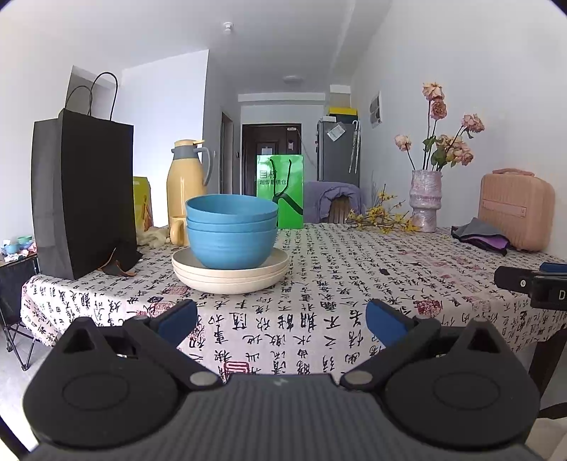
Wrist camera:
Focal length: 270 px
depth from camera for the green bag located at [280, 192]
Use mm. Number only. 975
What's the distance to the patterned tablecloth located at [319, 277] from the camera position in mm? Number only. 472
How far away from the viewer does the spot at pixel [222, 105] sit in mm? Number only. 3741
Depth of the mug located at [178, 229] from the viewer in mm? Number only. 651
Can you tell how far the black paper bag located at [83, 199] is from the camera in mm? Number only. 420
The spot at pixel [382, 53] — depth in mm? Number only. 2096
